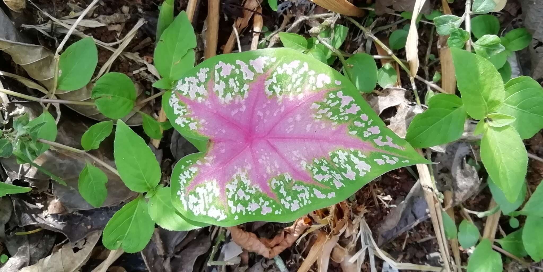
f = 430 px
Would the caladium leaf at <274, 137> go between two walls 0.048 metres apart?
No.
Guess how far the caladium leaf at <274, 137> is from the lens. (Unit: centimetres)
Roughly 24.6 centimetres from the viewpoint.
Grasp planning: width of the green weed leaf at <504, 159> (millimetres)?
Something like 25 millimetres.
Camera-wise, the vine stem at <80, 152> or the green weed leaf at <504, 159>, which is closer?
The green weed leaf.
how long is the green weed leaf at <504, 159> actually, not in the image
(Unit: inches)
Estimated 1.6 inches.
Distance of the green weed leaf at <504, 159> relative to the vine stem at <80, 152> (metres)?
Looks like 0.265 metres.
